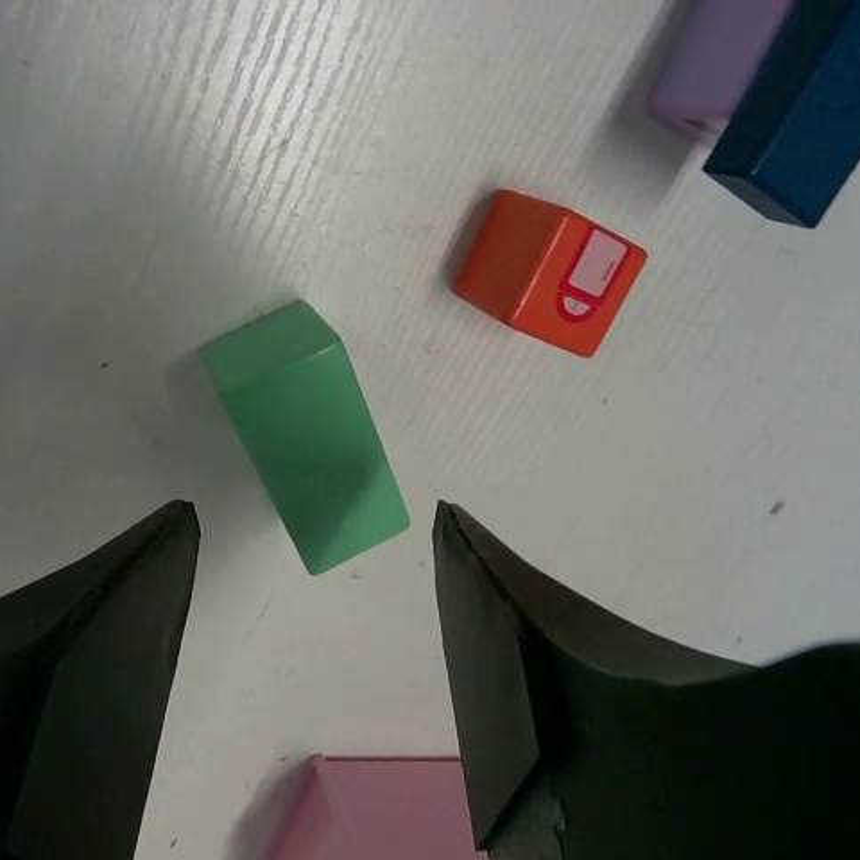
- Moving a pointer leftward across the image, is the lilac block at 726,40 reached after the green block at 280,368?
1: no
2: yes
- 1
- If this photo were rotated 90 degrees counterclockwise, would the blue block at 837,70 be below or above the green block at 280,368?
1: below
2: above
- 2
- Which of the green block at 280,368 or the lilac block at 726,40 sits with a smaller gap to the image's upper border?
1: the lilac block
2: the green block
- 1
